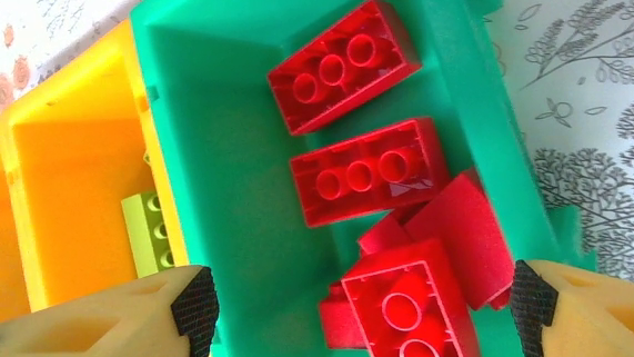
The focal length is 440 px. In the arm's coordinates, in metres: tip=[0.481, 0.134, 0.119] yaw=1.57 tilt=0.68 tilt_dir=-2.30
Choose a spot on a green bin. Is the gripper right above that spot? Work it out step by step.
Green bin: at (211, 140)
Spot straight below the gripper: (459, 218)
Gap right in the picture: about -0.085 m
Gap up in the picture: about 0.027 m
Picture right, in the arm's axes = (cos(yaw), sin(yaw)) = (cos(1.57), sin(1.57)) = (0.001, 1.000)
Picture up, in the arm's axes = (-sin(yaw), cos(yaw)) = (-1.000, 0.001)
Move = gap right * picture right + gap up * picture up = -0.085 * (0.001, 1.000) + 0.027 * (-1.000, 0.001) = (-0.027, -0.085) m
New position = tip + move = (0.481, 0.134) + (-0.027, -0.085) = (0.454, 0.049) m
Distance to move = sqrt((-0.027)^2 + (-0.085)^2) = 0.089 m
Lined up (within 0.02 m)? 0.089 >= 0.02, so no
